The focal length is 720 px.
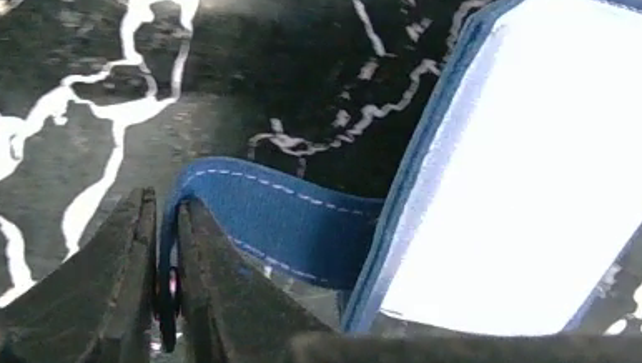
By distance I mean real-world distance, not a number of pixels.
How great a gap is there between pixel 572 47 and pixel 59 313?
0.10 metres

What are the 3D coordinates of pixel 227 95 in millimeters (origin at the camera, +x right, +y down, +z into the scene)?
(-24, -22, 180)

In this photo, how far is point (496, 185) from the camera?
16.3cm

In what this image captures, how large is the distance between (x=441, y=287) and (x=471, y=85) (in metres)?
0.06

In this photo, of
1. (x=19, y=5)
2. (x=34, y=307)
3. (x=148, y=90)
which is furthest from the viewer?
(x=148, y=90)

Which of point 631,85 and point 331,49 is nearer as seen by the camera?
point 631,85

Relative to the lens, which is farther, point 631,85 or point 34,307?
point 631,85

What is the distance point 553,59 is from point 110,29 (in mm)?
93

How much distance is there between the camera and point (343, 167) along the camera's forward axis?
203 mm

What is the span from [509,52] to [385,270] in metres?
0.06

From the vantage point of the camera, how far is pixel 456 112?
0.14 metres

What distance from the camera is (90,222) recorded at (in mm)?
188

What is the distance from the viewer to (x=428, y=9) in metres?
0.18

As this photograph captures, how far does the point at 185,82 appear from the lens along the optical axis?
0.17m

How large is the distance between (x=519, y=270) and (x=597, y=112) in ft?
0.15

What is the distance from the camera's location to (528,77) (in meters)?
0.14

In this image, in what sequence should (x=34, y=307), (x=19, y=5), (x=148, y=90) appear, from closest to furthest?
(x=34, y=307) < (x=19, y=5) < (x=148, y=90)

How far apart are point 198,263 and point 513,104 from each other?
0.07 meters

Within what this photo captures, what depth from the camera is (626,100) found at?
15.5cm

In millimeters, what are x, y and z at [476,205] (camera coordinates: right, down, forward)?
(32, 5, 166)

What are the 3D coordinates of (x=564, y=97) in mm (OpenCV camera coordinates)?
(46, -17, 150)

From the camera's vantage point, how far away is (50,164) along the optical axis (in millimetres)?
175
